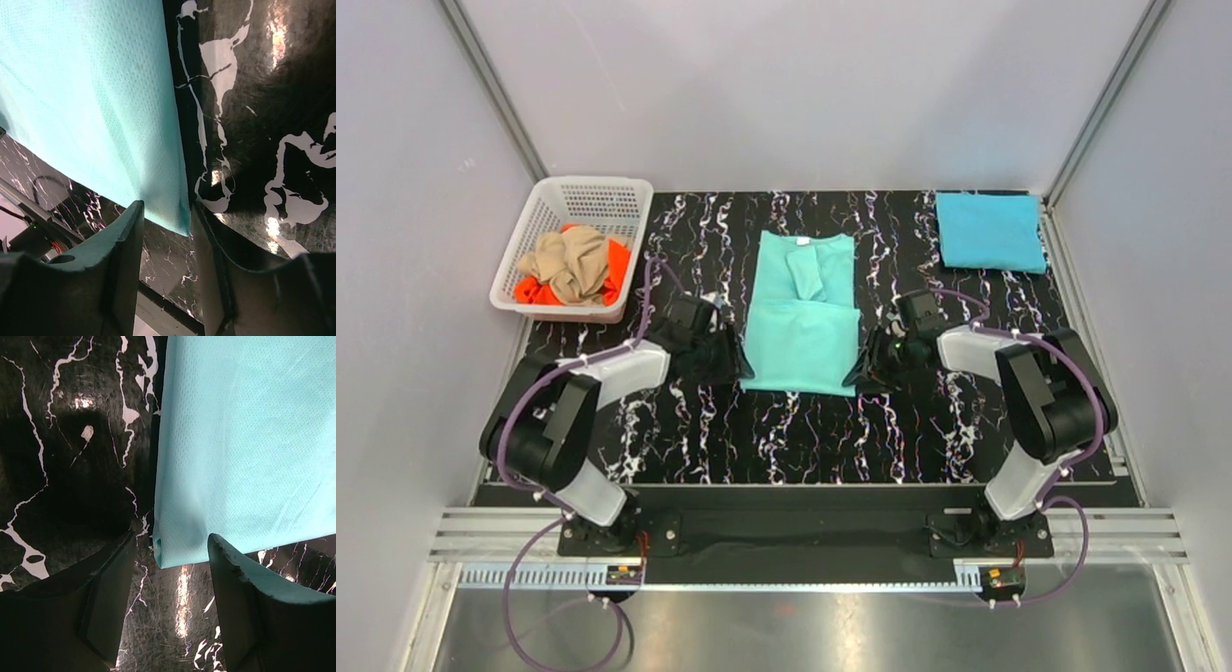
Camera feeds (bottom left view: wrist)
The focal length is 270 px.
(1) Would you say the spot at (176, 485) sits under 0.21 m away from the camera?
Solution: Yes
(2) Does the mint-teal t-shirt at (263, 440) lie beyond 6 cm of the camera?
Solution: Yes
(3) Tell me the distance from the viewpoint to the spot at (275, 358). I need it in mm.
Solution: 135 mm
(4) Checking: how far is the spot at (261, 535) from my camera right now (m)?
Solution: 0.176 m
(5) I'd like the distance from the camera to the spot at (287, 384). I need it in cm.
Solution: 14.2 cm
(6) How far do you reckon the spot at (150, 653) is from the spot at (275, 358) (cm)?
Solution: 20.5 cm
